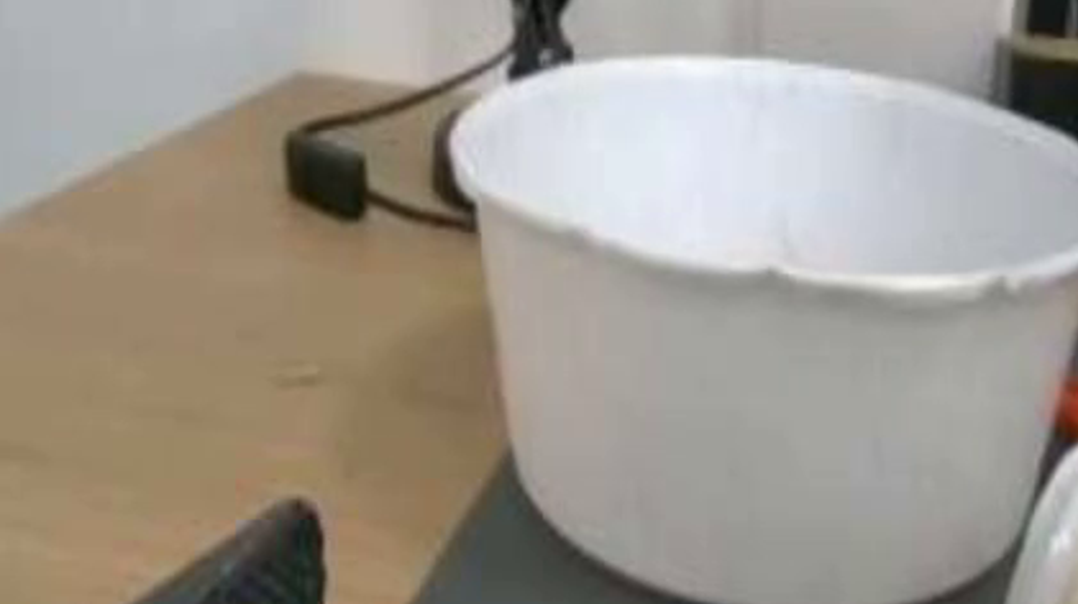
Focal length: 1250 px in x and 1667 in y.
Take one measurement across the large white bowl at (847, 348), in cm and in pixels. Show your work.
Real span ≈ 17.6 cm
Edge pixels: (489, 292), (1059, 382)
Span in pixels = sqrt((1059 - 489)^2 + (382 - 292)^2) = 577 px
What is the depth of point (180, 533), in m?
0.40
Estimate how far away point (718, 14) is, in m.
0.82
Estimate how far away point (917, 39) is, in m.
0.77
